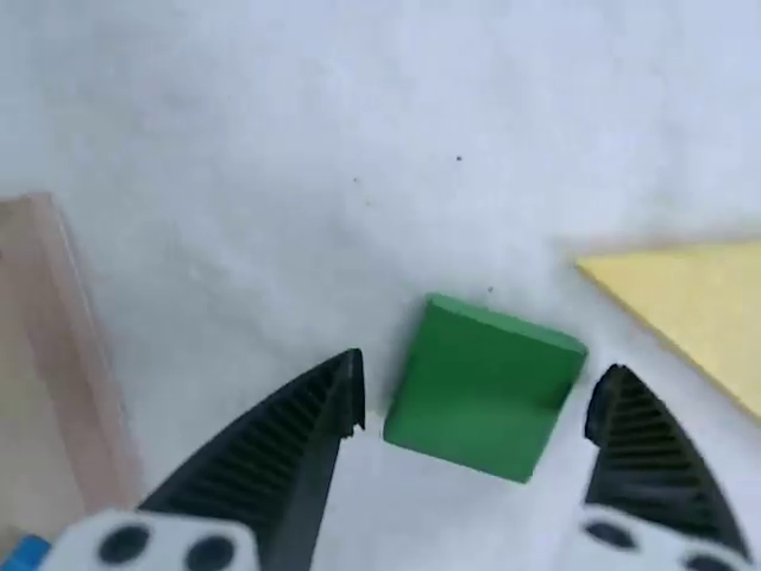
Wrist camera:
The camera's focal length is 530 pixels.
In this photo, which way should my eyes move to go from the green square to the yellow triangle, right or left? Right.
If the aim is to nudge the yellow triangle so it ends up further from the green square, should the gripper contact the yellow triangle on its right or left side from the camera's perspective? Left.
